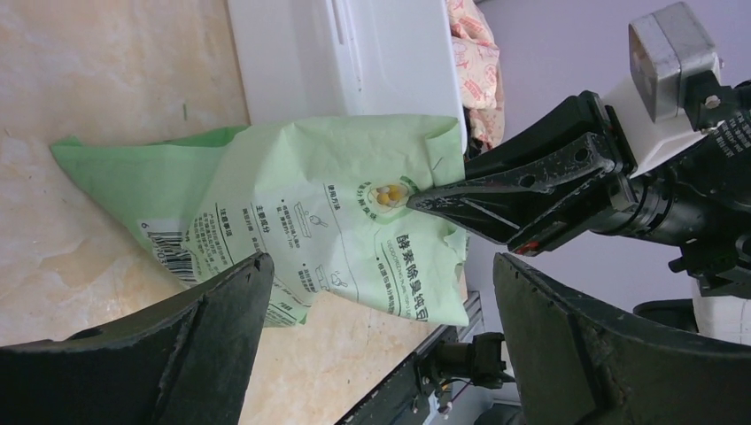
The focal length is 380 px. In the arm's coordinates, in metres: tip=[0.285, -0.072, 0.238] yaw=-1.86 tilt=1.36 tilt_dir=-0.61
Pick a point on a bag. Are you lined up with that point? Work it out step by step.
Bag: pixel (329, 213)
Going straight down, the gripper lands at: (115, 293)
Offset right in the image ≈ 0.059 m
Offset up in the image ≈ 0.050 m
Image right, in the arm's axes = (cos(yaw), sin(yaw)) = (cos(-1.86), sin(-1.86)) = (-0.285, -0.958)
Image up, in the arm's axes = (-sin(yaw), cos(yaw)) = (0.958, -0.285)
Move = offset right × image right + offset up × image up = 0.059 × (-0.285, -0.958) + 0.050 × (0.958, -0.285) = (0.031, -0.071) m
Target = tip + move = (0.285, -0.072) + (0.031, -0.071) = (0.316, -0.143) m
Distance to move = √(0.031² + (-0.071)²) = 0.077 m
Lined up (within 0.02 m)? 0.077 ≥ 0.02, so no
